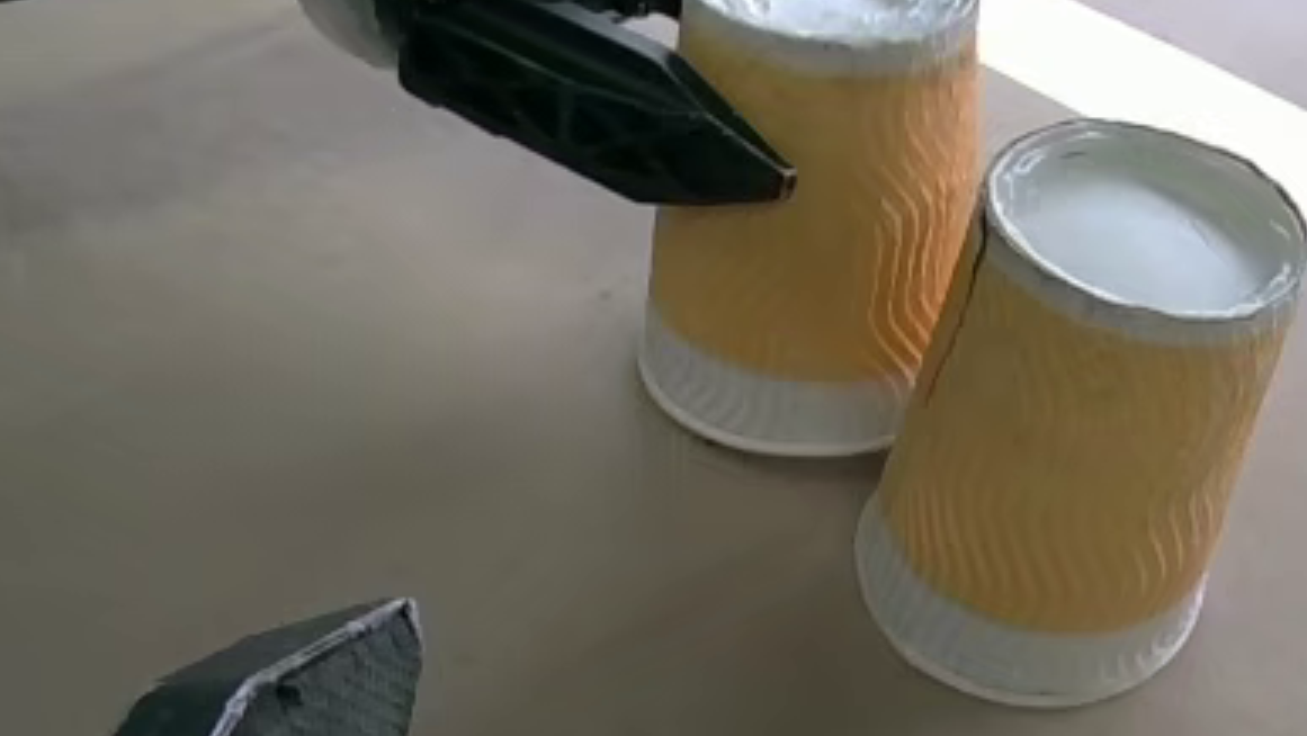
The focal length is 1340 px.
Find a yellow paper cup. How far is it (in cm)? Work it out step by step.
Position in the image: (1041, 524)
Edges: (985, 697), (1172, 137)
Size in the image = √((1172 − 985)² + (697 − 137)²) = 590 px
Real size ≈ 10.3 cm
Distance = focal length × real size / size in the image = 1340 × 10.3 / 590 = 23.4 cm
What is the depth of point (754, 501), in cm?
26.7
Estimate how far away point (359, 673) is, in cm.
9.0
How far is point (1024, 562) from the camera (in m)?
0.230
